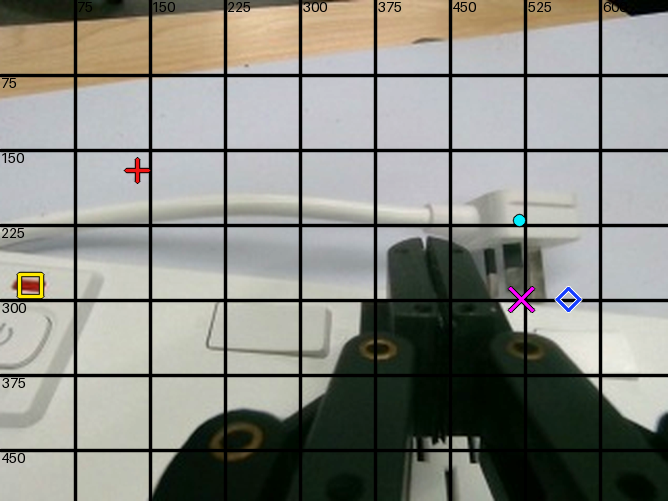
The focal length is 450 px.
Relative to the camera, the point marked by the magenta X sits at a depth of 6 in.
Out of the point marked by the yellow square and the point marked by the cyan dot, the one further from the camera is the point marked by the cyan dot.
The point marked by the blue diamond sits 6 in from the camera.
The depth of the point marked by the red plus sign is 7 in.
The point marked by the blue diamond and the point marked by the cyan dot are 2 in apart.
